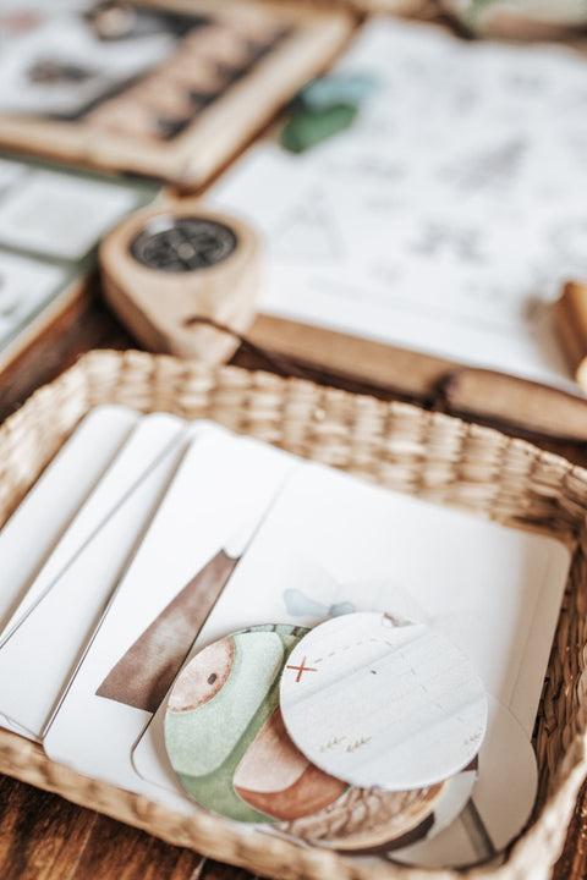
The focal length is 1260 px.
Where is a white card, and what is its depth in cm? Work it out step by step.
Position in the image: (398, 578)
Endpoints: (221, 597), (563, 578)
Span in pixels = sqrt((563 - 221)^2 + (597 - 578)^2) = 343 px
True span ≈ 9.6 cm
Depth = focal length * true span / span in pixels = 1260 * 9.6 / 343 = 35.3 cm
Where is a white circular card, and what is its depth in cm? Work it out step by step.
Position in the image: (383, 703)
Endpoints: (285, 671), (483, 732)
Span in pixels = sqrt((483 - 285)^2 + (732 - 671)^2) = 207 px
True span ≈ 5.1 cm
Depth = focal length * true span / span in pixels = 1260 * 5.1 / 207 = 31.0 cm
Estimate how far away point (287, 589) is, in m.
0.347
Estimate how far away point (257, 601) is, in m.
0.342
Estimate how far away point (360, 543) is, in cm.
36.3
